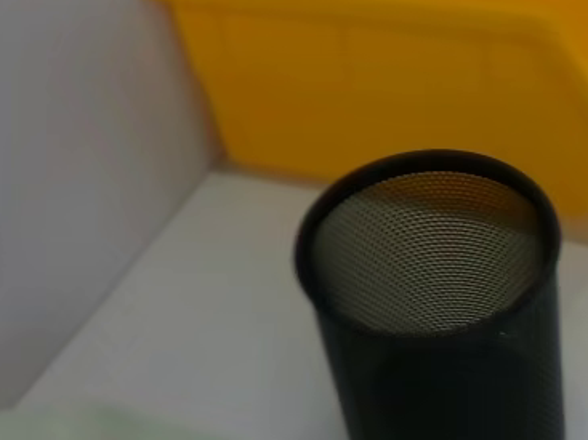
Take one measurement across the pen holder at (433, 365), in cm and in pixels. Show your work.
Physical span ≈ 7.4 cm
Edge pixels: (323, 342), (558, 336)
Span in the image = sqrt((558 - 323)^2 + (342 - 336)^2) = 235 px
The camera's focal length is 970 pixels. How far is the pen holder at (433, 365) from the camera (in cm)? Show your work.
Depth = focal length * physical span / span in the image = 970 * 7.4 / 235 = 30.5 cm
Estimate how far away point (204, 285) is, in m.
0.45
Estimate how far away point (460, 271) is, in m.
0.36
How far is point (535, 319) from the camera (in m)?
0.29
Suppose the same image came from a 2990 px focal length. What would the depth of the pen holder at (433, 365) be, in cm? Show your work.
Depth = focal length * physical span / span in the image = 2990 * 7.4 / 235 = 94.2 cm
